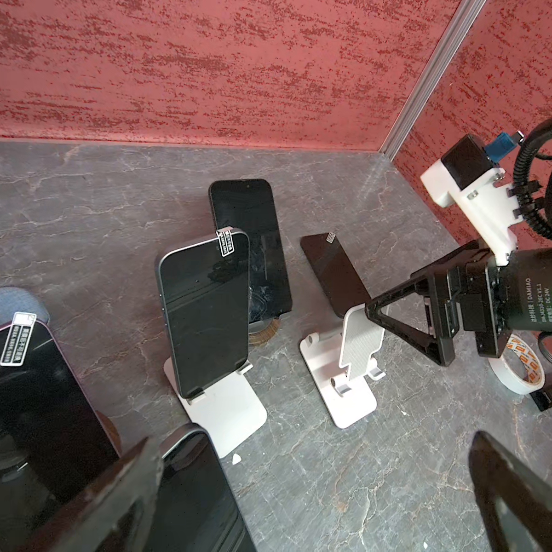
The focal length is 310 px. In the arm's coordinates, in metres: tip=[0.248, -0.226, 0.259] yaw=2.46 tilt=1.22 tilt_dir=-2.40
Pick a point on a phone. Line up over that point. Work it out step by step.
Phone: pixel (197, 488)
Where the gripper would land: (233, 511)
Gap right in the image ≈ -0.025 m
Gap up in the image ≈ 0.005 m
Image right, in the arm's axes = (cos(yaw), sin(yaw)) = (cos(2.46), sin(2.46)) = (-0.777, 0.630)
Image up, in the arm's axes = (-sin(yaw), cos(yaw)) = (-0.630, -0.777)
Move = gap right × image right + gap up × image up = -0.025 × (-0.777, 0.630) + 0.005 × (-0.630, -0.777) = (0.016, -0.020) m
Goal = tip + move = (0.248, -0.226) + (0.016, -0.020) = (0.264, -0.246) m
Length of the move = √(0.016² + (-0.020)²) = 0.026 m
Already lined up (within 0.02 m)? 0.026 ≥ 0.02, so no
